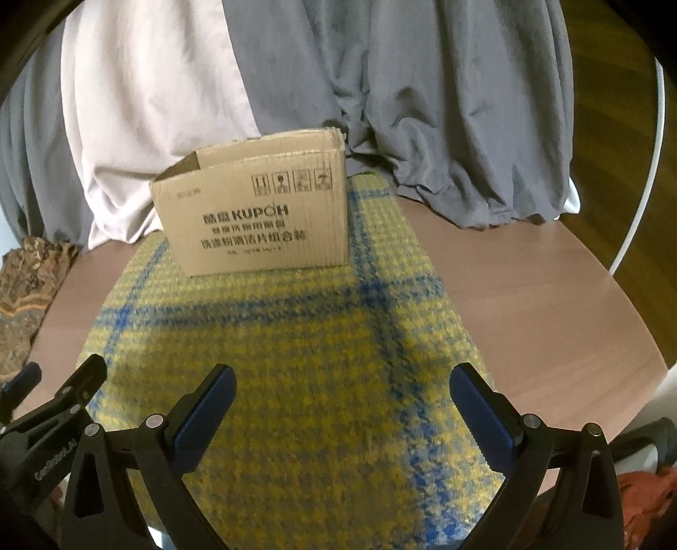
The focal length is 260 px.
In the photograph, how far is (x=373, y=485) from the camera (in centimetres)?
15.6

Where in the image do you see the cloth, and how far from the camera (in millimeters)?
(295, 360), 240 millimeters

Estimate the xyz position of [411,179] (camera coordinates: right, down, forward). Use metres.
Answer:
(0.134, -0.217, 0.466)

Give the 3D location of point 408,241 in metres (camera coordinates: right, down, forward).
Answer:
(0.096, -0.072, 0.371)

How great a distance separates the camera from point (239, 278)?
32.8 cm

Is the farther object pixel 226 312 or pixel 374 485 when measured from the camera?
pixel 226 312

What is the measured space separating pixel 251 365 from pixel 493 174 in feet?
1.460

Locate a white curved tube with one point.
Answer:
[654, 160]

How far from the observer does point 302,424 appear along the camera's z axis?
19.4 centimetres

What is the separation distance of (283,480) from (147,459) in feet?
0.508

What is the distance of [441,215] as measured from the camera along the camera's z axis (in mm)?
439

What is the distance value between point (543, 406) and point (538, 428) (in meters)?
0.209

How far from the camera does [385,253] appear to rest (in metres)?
0.350

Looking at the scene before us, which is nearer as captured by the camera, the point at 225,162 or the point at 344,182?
the point at 344,182

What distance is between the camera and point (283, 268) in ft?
1.085

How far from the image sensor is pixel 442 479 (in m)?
0.153

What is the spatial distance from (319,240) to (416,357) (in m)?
0.170

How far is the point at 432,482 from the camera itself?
153 millimetres

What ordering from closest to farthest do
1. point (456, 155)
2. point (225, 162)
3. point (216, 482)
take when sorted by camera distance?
point (216, 482) → point (225, 162) → point (456, 155)
